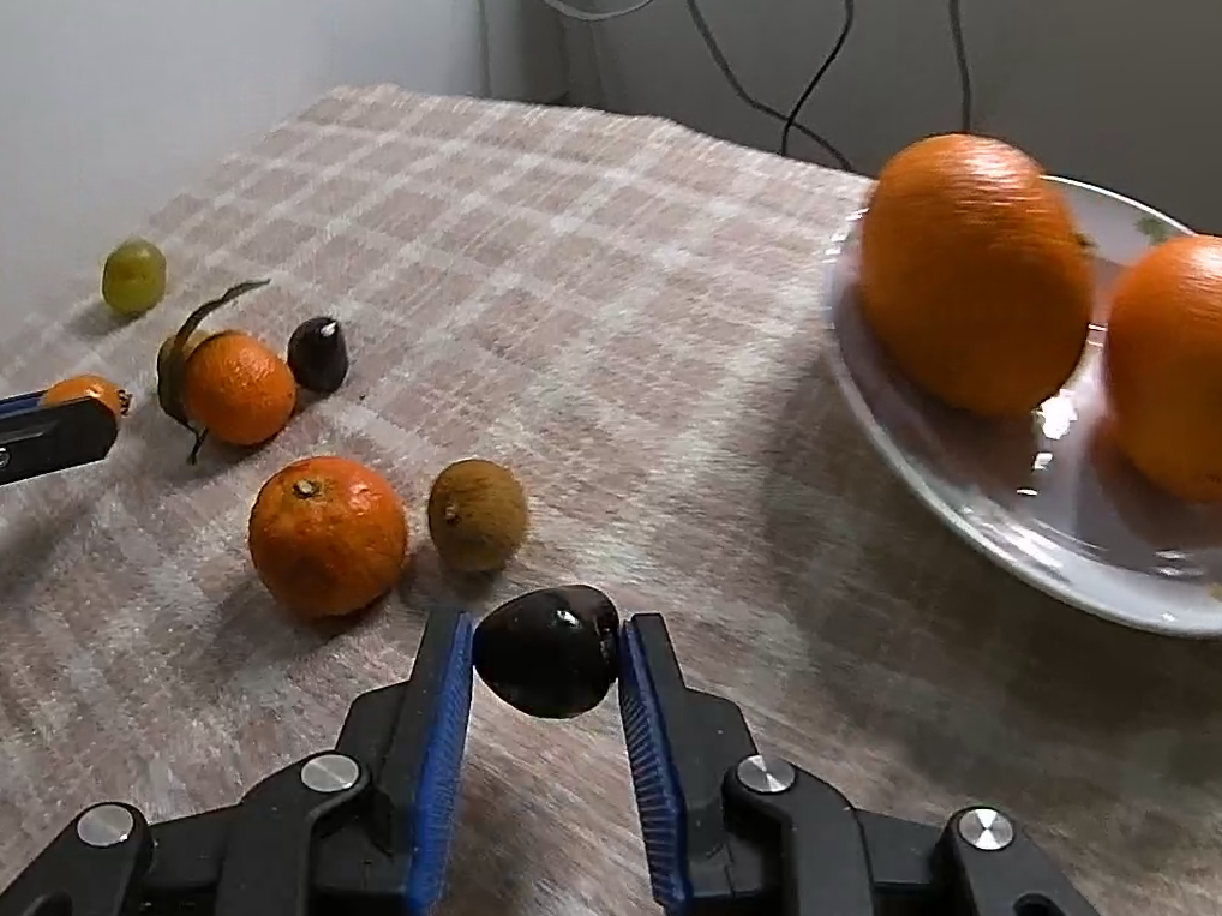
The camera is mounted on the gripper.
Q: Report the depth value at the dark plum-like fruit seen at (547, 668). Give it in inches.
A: It's about 4.6 in away.
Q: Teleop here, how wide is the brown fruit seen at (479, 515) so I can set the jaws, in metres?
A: 0.024 m
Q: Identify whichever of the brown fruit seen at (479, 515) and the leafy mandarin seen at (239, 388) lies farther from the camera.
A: It would be the leafy mandarin.
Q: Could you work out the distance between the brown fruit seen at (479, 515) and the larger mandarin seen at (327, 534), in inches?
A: 1.4 in or so.
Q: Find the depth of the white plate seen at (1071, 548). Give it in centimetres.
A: 13.9 cm, roughly.
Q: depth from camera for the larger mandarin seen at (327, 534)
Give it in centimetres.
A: About 16.3 cm from the camera.
